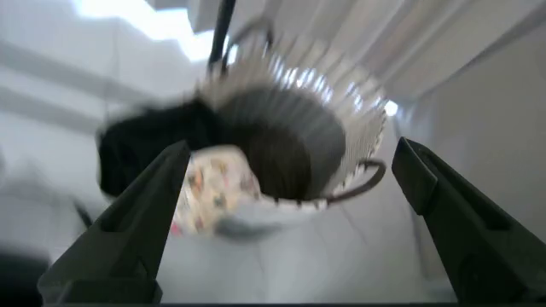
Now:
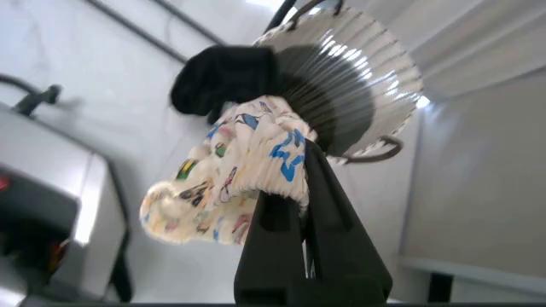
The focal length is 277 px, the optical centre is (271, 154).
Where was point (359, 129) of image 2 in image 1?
[335, 157]
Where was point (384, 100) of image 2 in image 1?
[352, 118]
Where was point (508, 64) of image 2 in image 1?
[459, 52]
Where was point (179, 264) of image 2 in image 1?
out of view
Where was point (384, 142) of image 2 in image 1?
[364, 167]
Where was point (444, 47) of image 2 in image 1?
[394, 52]
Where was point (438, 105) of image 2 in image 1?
[408, 107]
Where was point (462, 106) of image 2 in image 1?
[431, 102]
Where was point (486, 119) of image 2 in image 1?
[460, 109]
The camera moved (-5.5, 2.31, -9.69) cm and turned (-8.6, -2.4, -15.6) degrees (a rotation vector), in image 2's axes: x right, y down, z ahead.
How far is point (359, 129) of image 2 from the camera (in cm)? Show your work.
Same point in image 1: (335, 157)
Lens distortion: small
Without the rotation = (335, 157) rotated by (8.6, 2.4, 15.6) degrees = (350, 135)
Parallax in x = 350 − 359 = -9 px, too small to triangulate
Depth ≈ 80.9 cm
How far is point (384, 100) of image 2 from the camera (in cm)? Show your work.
Same point in image 1: (352, 118)
Lens distortion: small
Without the rotation = (352, 118) rotated by (8.6, 2.4, 15.6) degrees = (380, 100)
Parallax in x = 380 − 384 = -4 px, too small to triangulate
Depth ≈ 79.3 cm
